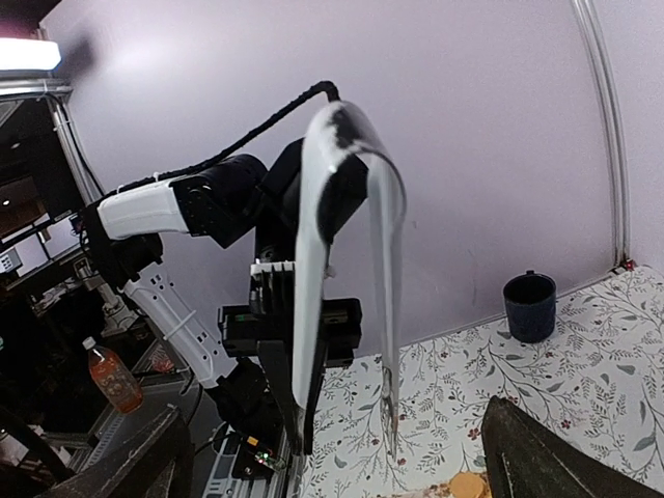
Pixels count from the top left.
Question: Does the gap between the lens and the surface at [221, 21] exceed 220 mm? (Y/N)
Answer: Y

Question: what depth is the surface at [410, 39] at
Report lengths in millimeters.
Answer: 497 mm

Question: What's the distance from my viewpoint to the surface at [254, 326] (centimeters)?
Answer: 22.7 cm

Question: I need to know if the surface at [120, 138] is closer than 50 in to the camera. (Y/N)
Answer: Y

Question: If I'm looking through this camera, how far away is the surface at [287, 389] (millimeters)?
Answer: 210 mm

